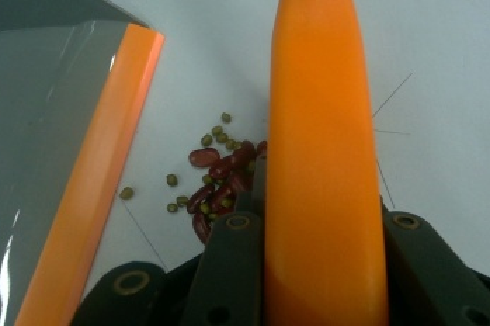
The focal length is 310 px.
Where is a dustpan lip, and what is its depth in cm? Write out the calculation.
Pixel: (98, 179)
Endpoints: (71, 173), (115, 189)
Size in pixels = √((115 - 71)² + (189 - 173)²) = 47 px
Actual size ≈ 1.8 cm
Depth = focal length · actual size / size in pixels = 310 · 1.8 / 47 = 11.9 cm
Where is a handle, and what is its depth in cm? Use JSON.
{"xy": [323, 163], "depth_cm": 7.1}
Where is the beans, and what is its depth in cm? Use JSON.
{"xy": [222, 166], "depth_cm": 12.7}
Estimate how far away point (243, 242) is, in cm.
7.1
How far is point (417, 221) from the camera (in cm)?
7.8
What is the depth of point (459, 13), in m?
0.157
